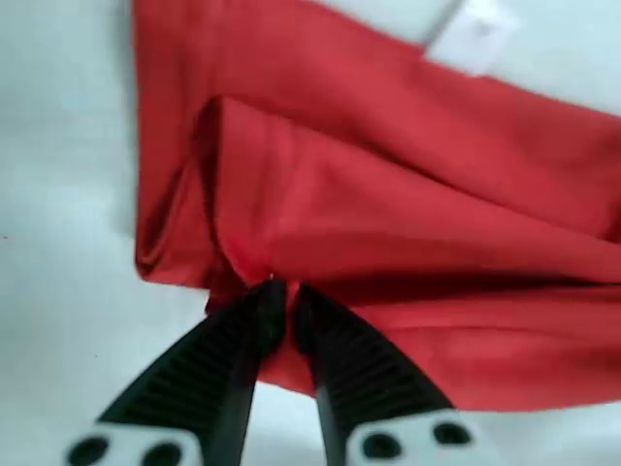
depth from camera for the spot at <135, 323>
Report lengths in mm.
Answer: 167 mm
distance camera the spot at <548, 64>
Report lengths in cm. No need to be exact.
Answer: 13 cm
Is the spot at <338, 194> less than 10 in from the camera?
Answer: Yes
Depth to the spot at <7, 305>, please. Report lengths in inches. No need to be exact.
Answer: 6 in
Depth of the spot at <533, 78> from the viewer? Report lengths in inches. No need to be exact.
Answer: 5 in
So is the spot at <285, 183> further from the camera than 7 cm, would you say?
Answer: Yes
